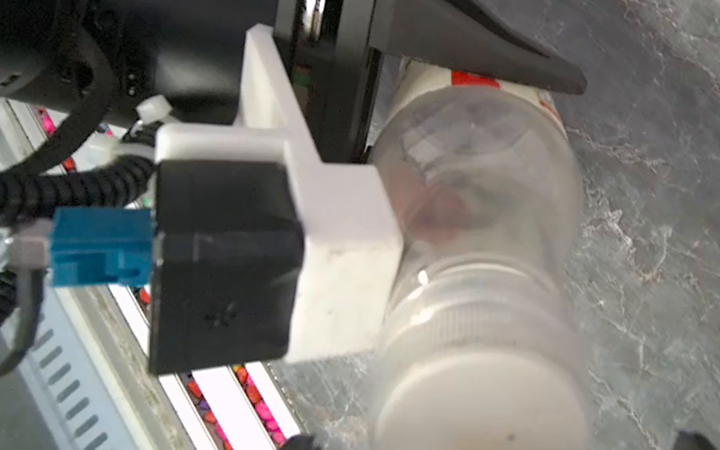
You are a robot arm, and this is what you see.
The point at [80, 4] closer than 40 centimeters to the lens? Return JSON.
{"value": true}

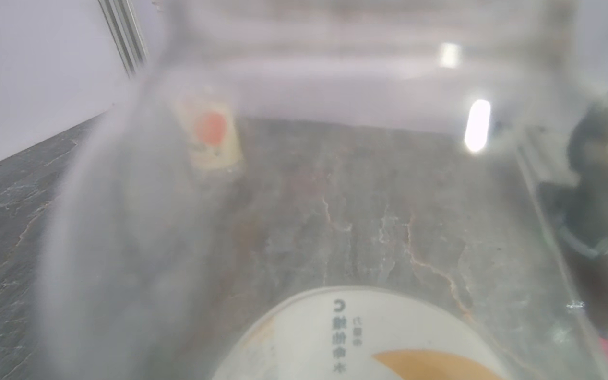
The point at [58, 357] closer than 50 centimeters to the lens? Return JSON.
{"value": true}

